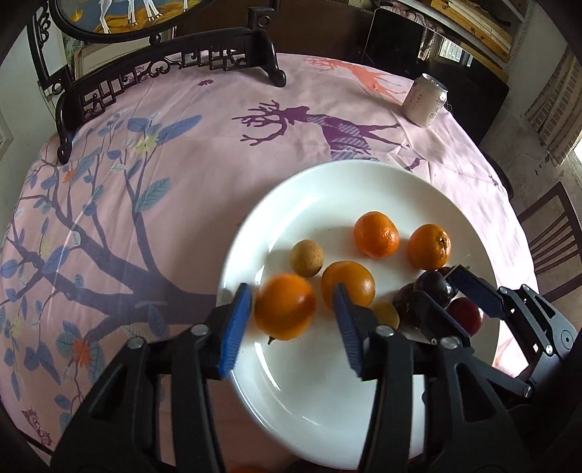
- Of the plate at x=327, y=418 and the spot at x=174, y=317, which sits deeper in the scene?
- The spot at x=174, y=317.
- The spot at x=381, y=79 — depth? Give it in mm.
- 399 millimetres.
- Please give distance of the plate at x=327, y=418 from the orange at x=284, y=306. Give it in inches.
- 3.6 inches.
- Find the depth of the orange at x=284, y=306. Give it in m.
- 0.116 metres.
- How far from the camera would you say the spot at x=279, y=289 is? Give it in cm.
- 12.0 centimetres.
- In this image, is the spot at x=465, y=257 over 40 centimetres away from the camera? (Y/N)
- N.
